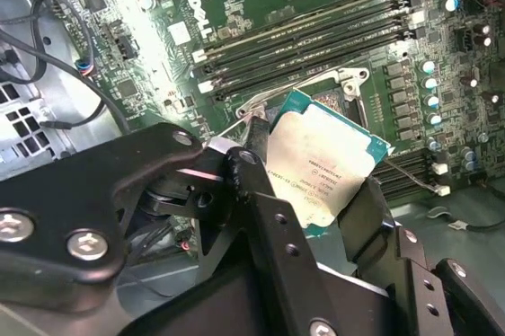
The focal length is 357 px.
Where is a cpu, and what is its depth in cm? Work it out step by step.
Position in the image: (329, 171)
Endpoints: (269, 138), (357, 191)
Size in pixels = √((357 − 269)² + (191 − 138)²) = 103 px
Real size ≈ 4.2 cm
Distance = focal length × real size ÷ size in pixels = 357 × 4.2 ÷ 103 = 14.6 cm
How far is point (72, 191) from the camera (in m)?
0.069
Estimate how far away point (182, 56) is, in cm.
25.6
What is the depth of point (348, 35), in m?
0.250
